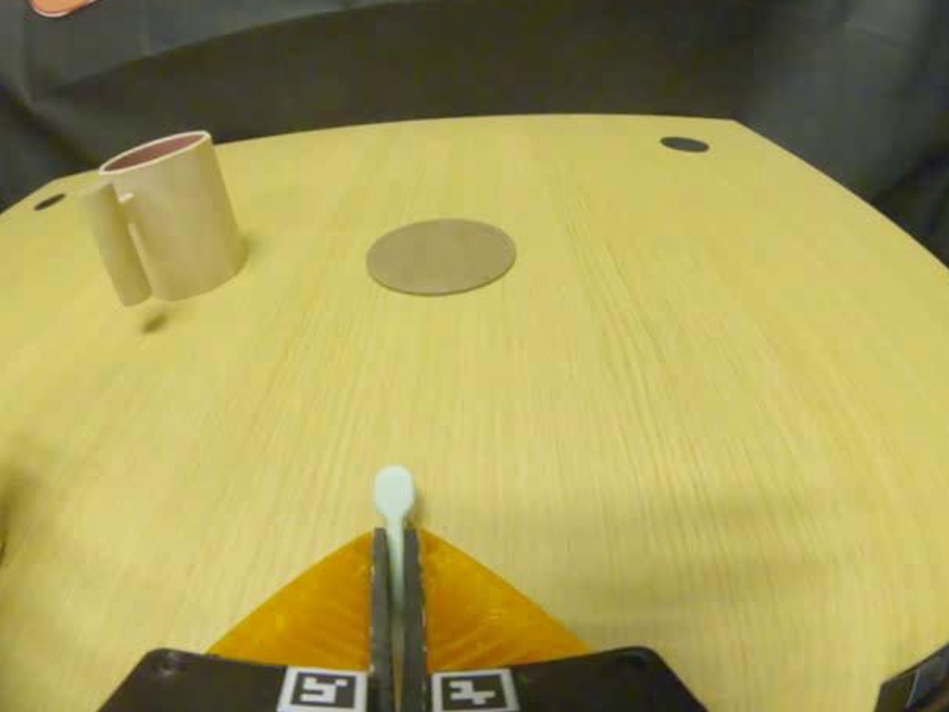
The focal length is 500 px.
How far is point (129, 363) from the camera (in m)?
0.265
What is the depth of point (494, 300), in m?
0.277
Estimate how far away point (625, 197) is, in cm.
37.4
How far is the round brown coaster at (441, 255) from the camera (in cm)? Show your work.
Physical size ≈ 9.9 cm
Opposite edges: (365, 256), (515, 256)
Size in pixels = 515 - 365 = 150 px
Depth = focal length · physical size / size in pixels = 500 · 9.9 / 150 = 33.0 cm
